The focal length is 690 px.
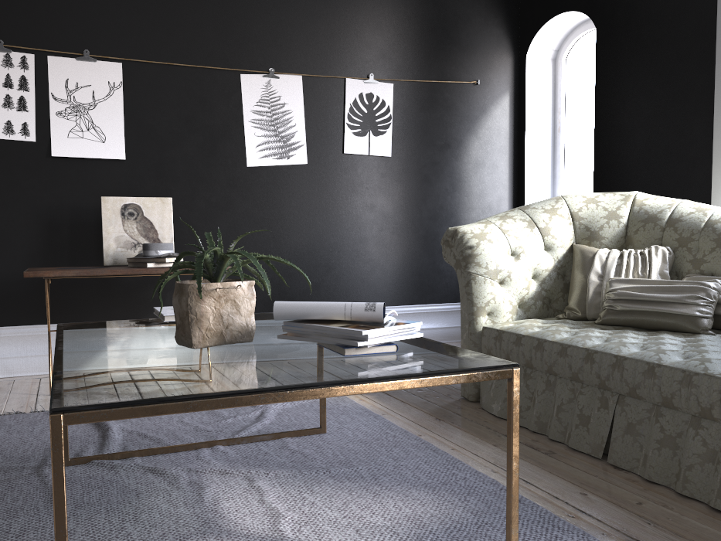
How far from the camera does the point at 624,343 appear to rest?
2789 millimetres

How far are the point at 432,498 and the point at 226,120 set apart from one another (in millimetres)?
3438

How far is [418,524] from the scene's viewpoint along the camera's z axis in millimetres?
2088

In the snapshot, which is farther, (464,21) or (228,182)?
(464,21)

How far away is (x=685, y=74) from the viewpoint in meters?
4.34

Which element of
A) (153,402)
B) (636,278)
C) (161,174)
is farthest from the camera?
(161,174)

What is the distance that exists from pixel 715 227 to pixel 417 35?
9.74ft

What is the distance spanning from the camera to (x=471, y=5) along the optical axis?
5.69 m

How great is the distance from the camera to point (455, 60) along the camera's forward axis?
5.65 metres

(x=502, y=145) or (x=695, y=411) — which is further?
(x=502, y=145)

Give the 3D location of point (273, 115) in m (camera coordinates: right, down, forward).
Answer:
(-0.64, -1.14, 5.07)

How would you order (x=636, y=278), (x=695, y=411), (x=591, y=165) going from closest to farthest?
(x=695, y=411)
(x=636, y=278)
(x=591, y=165)

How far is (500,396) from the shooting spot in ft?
11.0

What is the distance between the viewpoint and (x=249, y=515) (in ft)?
7.11

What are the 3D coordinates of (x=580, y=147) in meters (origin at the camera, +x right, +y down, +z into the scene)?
(1.83, -1.02, 5.72)

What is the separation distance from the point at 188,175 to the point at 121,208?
0.61 meters

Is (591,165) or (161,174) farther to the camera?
(591,165)

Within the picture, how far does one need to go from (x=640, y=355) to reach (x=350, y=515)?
4.19 ft

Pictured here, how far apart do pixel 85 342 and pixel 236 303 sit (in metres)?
0.51

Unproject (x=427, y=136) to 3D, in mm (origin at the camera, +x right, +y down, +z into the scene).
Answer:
(544, -1085, 5581)

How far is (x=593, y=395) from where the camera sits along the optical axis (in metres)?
2.81

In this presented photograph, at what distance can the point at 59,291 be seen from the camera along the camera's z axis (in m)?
4.54

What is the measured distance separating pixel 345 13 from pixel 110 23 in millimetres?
1715
